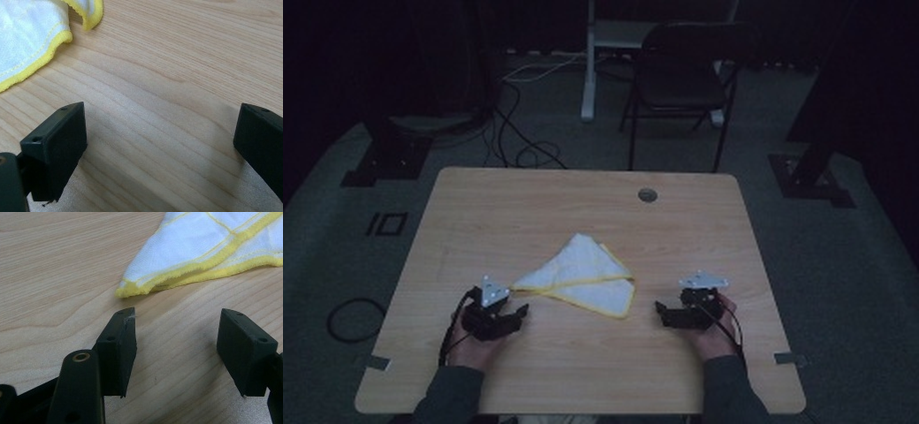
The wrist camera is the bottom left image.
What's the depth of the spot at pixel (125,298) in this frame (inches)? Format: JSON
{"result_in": 5.0}
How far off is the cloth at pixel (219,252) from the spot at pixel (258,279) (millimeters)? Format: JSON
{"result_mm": 33}
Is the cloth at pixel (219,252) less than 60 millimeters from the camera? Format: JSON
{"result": false}
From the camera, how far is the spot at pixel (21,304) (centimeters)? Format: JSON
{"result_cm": 12.9}
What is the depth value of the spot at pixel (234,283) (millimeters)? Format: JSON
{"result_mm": 125}
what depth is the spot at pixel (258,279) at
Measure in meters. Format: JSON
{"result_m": 0.125}
